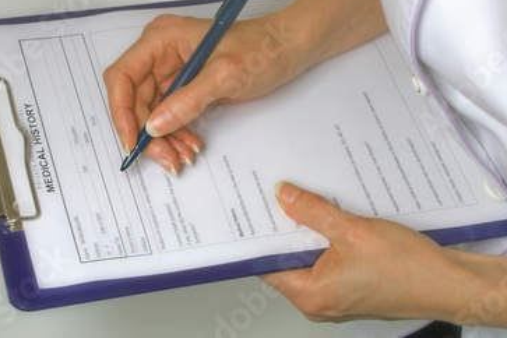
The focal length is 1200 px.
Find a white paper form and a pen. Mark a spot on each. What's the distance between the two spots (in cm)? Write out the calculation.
White paper form: pixel (236, 159), depth: about 70.6 cm
Pen: pixel (215, 32), depth: about 71.6 cm
Gap across the image: about 7.6 cm
Depth gap = 71.6 - 70.6 = 1.0 cm
Distance = sqrt(gap across the image^2 + depth gap^2) = sqrt(7.6^2 + 1.0^2) = 7.7 cm
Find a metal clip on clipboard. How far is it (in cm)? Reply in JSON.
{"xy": [2, 151], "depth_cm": 67.7}
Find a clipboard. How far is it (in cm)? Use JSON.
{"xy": [14, 179], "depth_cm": 66.8}
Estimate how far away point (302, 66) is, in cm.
75.5
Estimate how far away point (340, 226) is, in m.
0.67
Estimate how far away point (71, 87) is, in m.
0.73
